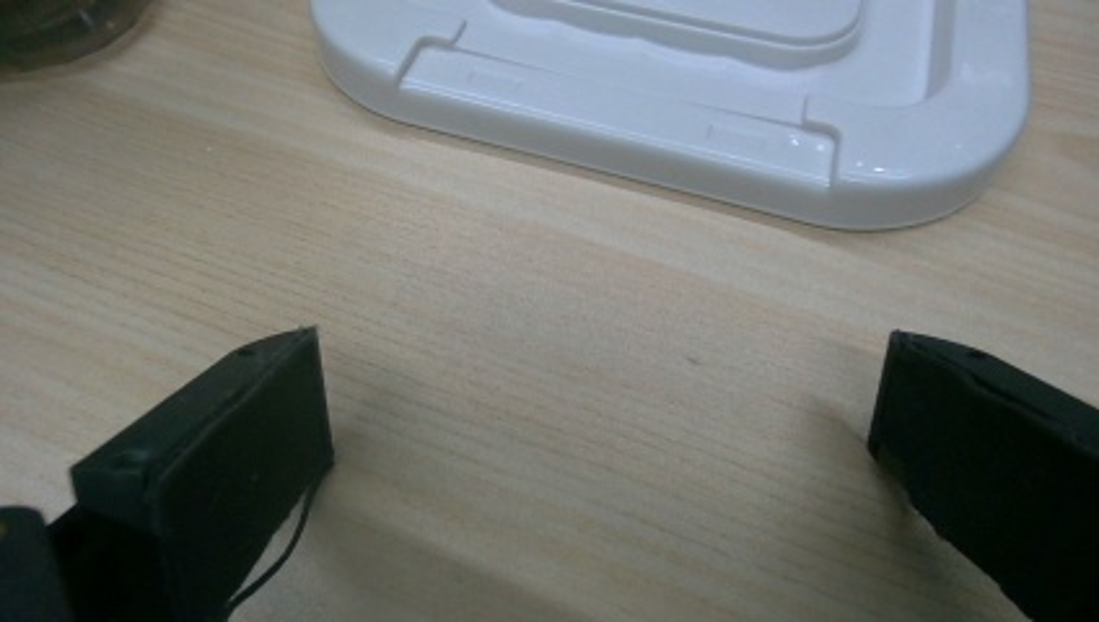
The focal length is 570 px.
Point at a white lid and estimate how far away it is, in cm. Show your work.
Pixel: (701, 123)
Edges: (384, 115), (1025, 115)
Size in pixels = 1025 - 384 = 641 px
Physical size ≈ 13.7 cm
Distance from the camera = focal length · physical size / size in pixels = 570 · 13.7 / 641 = 12.2 cm
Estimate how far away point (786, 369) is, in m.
0.103
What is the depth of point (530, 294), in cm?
11.0
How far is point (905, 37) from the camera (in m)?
0.135
